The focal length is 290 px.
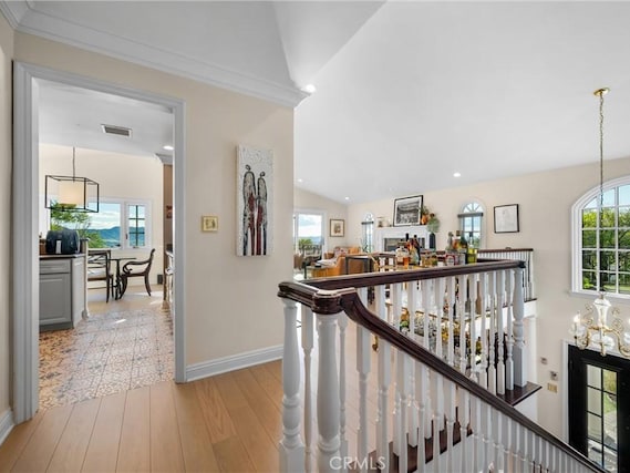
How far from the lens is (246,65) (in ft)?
7.57

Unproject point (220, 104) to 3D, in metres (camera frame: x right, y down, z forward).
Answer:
(-0.74, -1.04, 2.27)

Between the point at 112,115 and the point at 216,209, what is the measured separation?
156 cm

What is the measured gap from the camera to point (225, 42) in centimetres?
220

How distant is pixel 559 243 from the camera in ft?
16.3

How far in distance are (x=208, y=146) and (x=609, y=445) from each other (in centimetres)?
702

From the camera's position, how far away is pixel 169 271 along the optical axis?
4189 millimetres

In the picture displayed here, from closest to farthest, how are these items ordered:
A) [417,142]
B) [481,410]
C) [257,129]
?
[481,410] → [257,129] → [417,142]

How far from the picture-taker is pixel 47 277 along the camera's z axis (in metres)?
3.13

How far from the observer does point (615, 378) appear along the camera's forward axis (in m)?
4.42

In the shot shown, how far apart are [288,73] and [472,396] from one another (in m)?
2.61

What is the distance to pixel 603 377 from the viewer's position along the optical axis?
4535 millimetres

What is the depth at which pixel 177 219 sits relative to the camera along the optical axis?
2.10 m

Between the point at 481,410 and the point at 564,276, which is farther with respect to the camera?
the point at 564,276

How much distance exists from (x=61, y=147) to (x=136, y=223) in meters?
2.06

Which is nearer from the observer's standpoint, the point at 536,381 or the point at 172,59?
the point at 172,59

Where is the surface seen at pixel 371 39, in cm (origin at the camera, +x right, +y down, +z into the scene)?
(61, -214, 312)

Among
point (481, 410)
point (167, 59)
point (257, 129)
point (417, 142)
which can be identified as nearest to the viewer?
point (481, 410)

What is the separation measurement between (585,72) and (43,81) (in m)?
4.75

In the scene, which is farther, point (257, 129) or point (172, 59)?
point (257, 129)

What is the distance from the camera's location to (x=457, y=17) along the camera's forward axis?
2.72 m

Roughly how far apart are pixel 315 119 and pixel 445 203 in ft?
12.8

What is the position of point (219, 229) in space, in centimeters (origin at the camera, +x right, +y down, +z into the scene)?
(-75, -5, 226)
